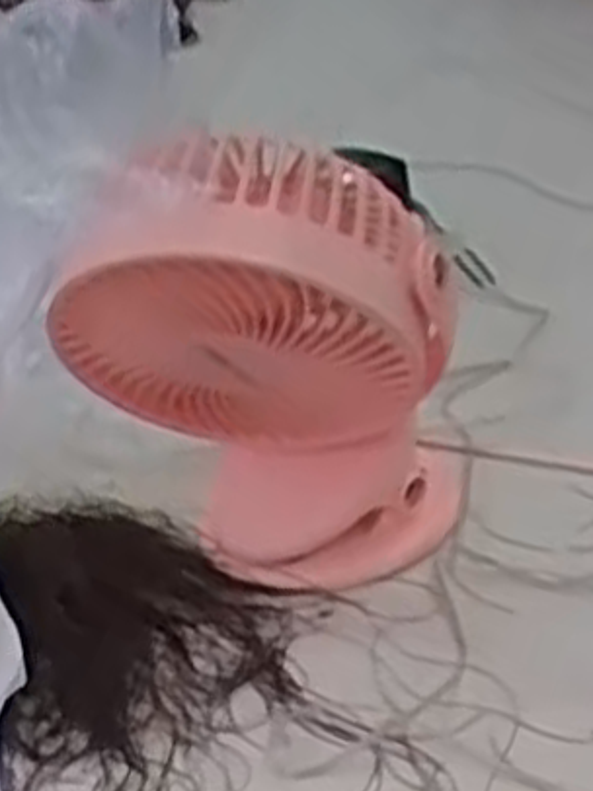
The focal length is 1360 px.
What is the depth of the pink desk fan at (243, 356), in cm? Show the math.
Edge pixels: (251, 138), (251, 583)
True size ≈ 17.1 cm
Size in pixels = 583 - 138 = 445 px
Depth = focal length * true size / size in pixels = 1360 * 17.1 / 445 = 52.3 cm
